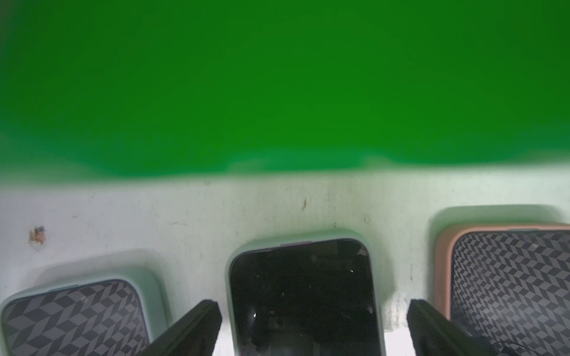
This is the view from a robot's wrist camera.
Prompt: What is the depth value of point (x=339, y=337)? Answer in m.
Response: About 0.099 metres

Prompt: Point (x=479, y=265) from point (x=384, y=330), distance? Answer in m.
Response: About 0.059 metres

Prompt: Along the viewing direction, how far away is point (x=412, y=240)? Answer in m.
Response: About 0.107 metres

